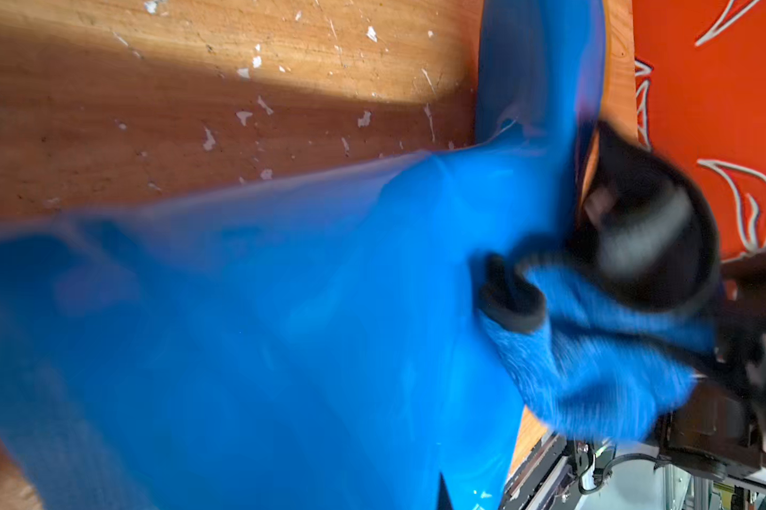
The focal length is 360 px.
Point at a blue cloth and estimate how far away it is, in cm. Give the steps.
Pixel: (597, 383)
Endpoints: (555, 429), (609, 295)
Size in the image = √((609 - 555)² + (429 - 295)²) = 144 px
Real size ≈ 7.6 cm
Depth = focal length · real size / size in the image = 360 · 7.6 / 144 = 19.0 cm
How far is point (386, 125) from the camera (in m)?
0.203
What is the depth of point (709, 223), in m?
0.172
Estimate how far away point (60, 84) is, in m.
0.112
